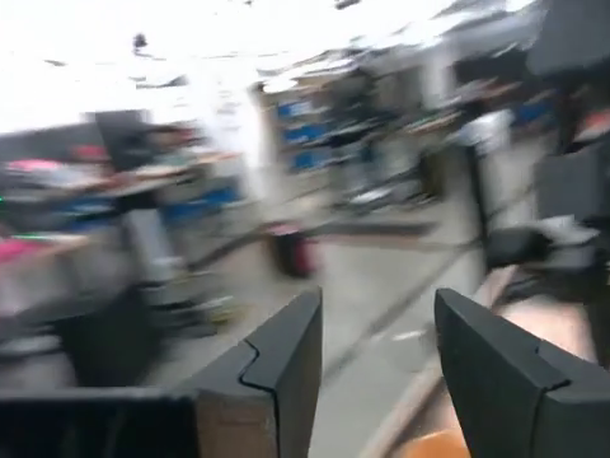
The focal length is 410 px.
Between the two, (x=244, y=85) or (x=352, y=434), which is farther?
(x=244, y=85)

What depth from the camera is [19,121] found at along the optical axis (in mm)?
3919

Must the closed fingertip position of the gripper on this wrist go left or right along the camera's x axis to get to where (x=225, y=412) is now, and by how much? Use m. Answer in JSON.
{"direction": "left", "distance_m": 0.028}

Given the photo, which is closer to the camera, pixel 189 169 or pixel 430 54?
pixel 189 169

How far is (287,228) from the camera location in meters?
3.279

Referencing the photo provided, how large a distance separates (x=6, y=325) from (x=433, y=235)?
288.4 centimetres

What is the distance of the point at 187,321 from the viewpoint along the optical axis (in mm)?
2958

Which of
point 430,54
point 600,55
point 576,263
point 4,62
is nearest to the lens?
point 600,55

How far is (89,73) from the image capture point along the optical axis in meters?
4.248

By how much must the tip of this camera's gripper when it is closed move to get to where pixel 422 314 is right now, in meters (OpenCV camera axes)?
(0.657, 0.472, 2.199)

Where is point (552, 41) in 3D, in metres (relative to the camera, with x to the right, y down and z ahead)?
(0.136, -0.103, 0.214)

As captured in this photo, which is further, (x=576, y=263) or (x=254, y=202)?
(x=254, y=202)

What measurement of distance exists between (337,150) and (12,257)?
3.341 metres

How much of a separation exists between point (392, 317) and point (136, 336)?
1410mm

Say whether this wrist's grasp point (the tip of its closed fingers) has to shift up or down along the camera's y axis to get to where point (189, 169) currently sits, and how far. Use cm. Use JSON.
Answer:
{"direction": "up", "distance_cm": 49.3}

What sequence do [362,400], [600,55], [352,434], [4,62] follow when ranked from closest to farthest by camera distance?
1. [600,55]
2. [352,434]
3. [362,400]
4. [4,62]

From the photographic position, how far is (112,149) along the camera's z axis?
2.768 meters

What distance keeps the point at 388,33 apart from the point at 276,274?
9.862ft

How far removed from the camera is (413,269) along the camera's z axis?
2.911 metres

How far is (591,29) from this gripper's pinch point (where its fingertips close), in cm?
19.6

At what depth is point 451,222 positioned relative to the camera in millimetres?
3631

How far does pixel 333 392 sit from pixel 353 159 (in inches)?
131.35

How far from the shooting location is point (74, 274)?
8.990ft

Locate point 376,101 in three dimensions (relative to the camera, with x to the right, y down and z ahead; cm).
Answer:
(77.6, -137.1, 437.3)

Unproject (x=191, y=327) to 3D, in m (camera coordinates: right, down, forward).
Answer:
(-0.770, 0.674, 2.884)

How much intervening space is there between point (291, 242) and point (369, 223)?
1.202 meters

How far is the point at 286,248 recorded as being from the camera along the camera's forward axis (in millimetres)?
3291
